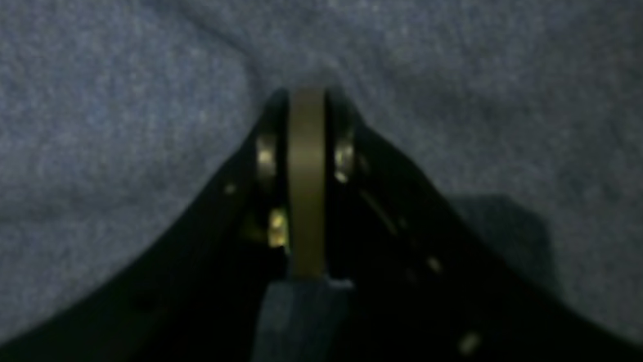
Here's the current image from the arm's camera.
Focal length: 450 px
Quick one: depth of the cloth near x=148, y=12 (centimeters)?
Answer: 11.9cm
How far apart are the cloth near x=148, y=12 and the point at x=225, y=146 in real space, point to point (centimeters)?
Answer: 4.2cm
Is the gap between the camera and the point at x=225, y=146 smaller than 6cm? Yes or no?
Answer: No
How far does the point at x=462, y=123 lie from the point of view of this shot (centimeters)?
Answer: 10.6cm
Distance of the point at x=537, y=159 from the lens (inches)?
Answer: 4.1in
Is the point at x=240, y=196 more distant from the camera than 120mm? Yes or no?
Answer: No
